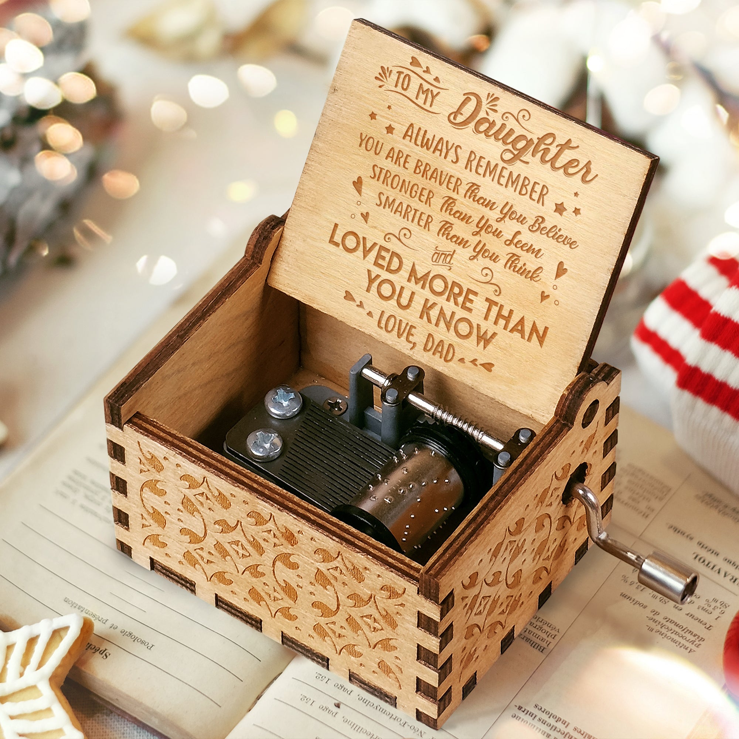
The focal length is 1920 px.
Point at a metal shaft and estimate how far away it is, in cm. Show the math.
Pixel: (436, 410)
Edges: (362, 368), (502, 447)
Apparent size = sqrt((502 - 362)^2 + (447 - 368)^2) = 161 px
Physical size ≈ 2.5 cm
Distance from the camera = focal length * physical size / apparent size = 1920 * 2.5 / 161 = 29.8 cm
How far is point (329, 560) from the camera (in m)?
0.277
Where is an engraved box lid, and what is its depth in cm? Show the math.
Pixel: (460, 221)
Edges: (324, 105), (596, 333)
Apparent size = sqrt((596 - 324)^2 + (333 - 105)^2) = 355 px
Physical size ≈ 5.4 cm
Distance from the camera = focal length * physical size / apparent size = 1920 * 5.4 / 355 = 29.2 cm
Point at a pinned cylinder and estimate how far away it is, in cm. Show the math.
Pixel: (418, 487)
Edges: (360, 530), (474, 445)
Apparent size = sqrt((474 - 360)^2 + (530 - 445)^2) = 142 px
Physical size ≈ 2.2 cm
Distance from the camera = focal length * physical size / apparent size = 1920 * 2.2 / 142 = 29.7 cm
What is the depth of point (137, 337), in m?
0.360
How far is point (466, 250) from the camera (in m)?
0.293
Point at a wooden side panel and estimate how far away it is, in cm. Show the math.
Pixel: (522, 538)
Edges: (428, 722), (617, 370)
Apparent size = sqrt((617 - 428)^2 + (722 - 370)^2) = 400 px
Physical size ≈ 5.9 cm
Distance from the camera = focal length * physical size / apparent size = 1920 * 5.9 / 400 = 28.3 cm
